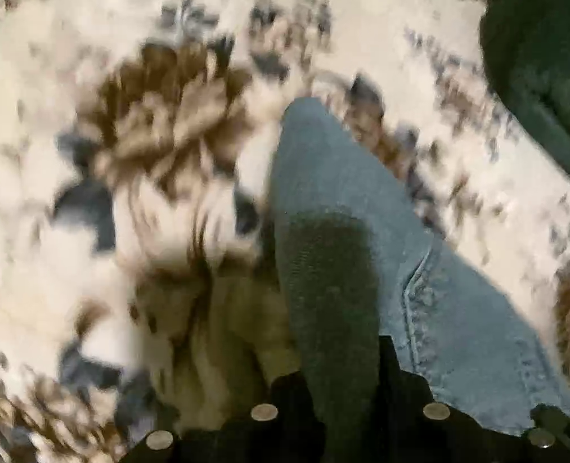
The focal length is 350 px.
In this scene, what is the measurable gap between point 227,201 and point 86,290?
122 mm

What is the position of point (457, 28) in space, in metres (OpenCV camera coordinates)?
(0.297, -0.387, 0.499)

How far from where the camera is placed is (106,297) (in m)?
0.21

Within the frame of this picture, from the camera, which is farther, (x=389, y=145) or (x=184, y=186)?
(x=389, y=145)

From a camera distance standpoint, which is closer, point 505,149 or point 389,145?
point 389,145

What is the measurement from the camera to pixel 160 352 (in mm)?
208

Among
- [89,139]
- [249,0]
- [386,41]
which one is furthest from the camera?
[386,41]

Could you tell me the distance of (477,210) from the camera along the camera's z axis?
352mm

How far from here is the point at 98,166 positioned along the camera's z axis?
8.96 inches

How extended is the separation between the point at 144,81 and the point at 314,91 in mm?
161

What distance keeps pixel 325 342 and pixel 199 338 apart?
5.61 inches

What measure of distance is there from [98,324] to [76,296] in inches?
0.98

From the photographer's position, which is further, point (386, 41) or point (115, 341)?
point (386, 41)

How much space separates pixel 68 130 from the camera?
22.3cm

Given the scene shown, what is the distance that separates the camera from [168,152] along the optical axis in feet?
0.83

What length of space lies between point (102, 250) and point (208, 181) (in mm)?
94

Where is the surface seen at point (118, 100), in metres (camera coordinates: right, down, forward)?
(-0.141, -0.107, 0.246)

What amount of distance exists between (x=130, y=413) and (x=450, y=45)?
626mm

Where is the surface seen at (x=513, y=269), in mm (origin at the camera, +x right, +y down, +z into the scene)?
(272, 44, 346)

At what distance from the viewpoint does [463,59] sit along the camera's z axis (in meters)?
0.46

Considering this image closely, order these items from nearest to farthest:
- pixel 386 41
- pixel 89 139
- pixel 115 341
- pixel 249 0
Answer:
1. pixel 115 341
2. pixel 89 139
3. pixel 249 0
4. pixel 386 41

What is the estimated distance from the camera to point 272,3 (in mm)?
344

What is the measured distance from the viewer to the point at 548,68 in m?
0.39
